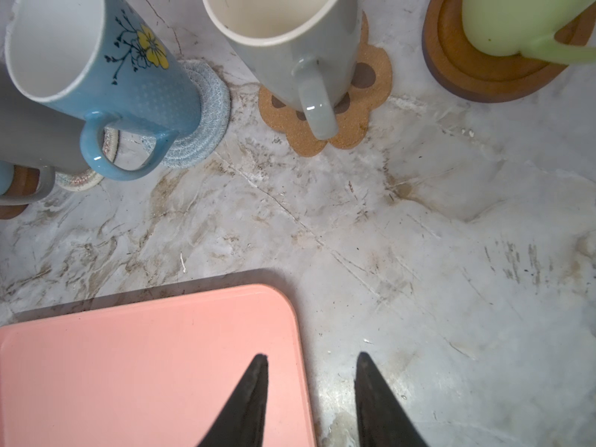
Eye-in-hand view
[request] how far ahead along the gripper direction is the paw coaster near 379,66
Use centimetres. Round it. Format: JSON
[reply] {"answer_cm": 18}
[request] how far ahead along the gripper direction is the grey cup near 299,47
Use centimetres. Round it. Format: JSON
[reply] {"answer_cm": 8}
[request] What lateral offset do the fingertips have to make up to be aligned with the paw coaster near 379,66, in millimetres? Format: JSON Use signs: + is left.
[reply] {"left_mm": -59}
